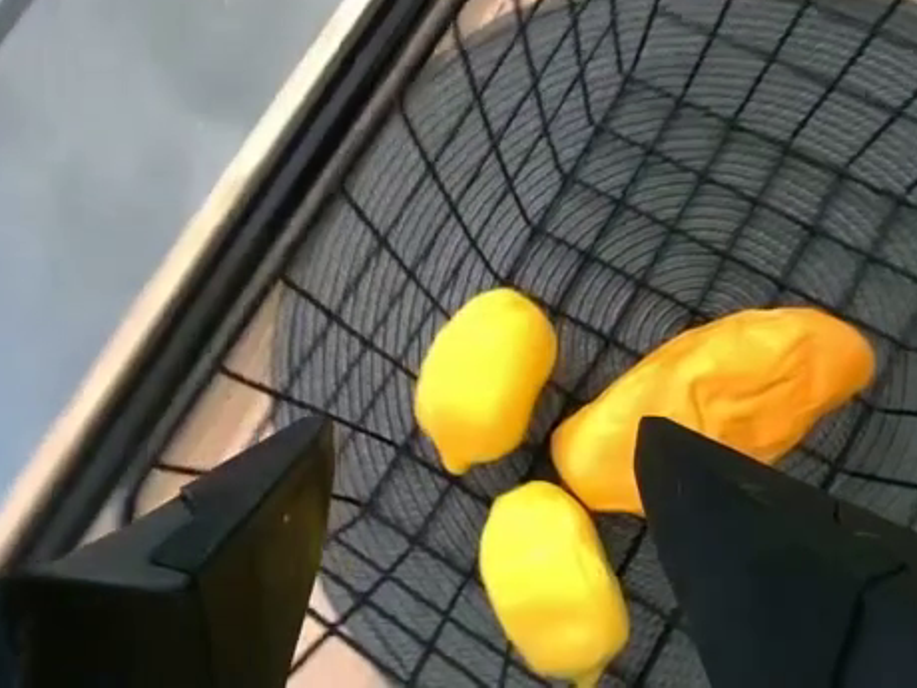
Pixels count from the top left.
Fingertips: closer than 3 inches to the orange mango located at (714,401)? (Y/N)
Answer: N
